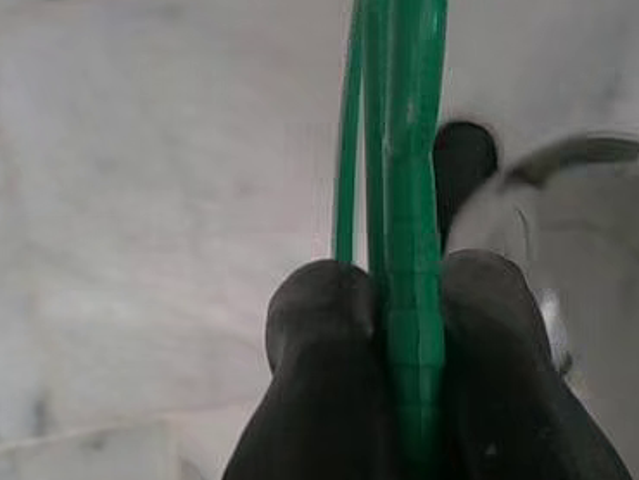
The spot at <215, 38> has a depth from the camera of 58.7 cm.
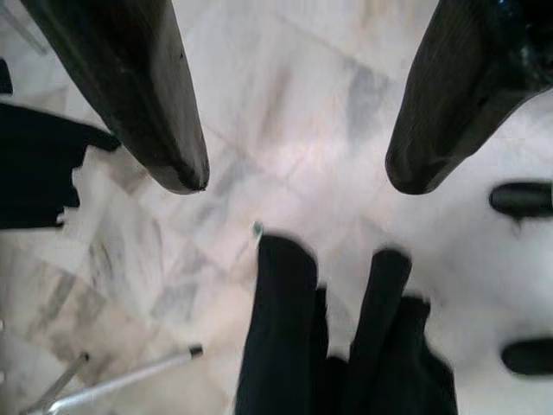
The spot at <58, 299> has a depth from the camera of 107.8 cm.
